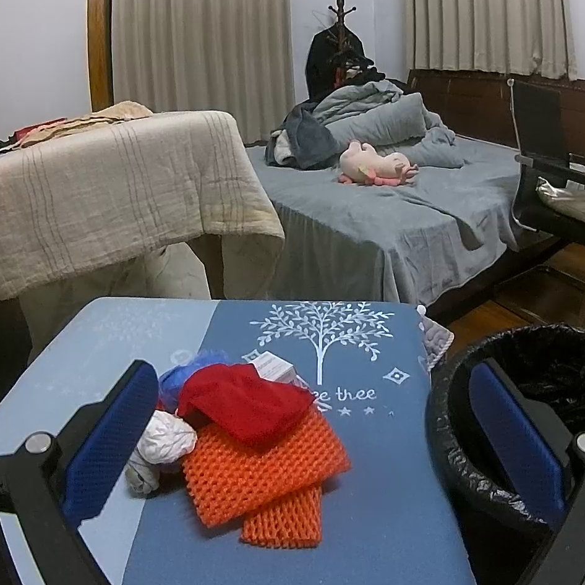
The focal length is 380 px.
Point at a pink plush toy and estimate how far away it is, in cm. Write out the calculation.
Location: (362, 166)
Edge pixels: (339, 160), (415, 166)
Size in the image = sqrt((415 - 339)**2 + (166 - 160)**2) = 76 px
Actual size ~ 29.7 cm
Distance = focal length * actual size / size in the image = 380 * 29.7 / 76 = 148.5 cm
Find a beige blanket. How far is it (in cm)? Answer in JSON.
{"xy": [104, 196], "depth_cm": 67.8}
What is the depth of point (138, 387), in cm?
10.1
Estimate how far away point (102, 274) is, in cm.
181.7
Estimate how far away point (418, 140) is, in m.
1.818
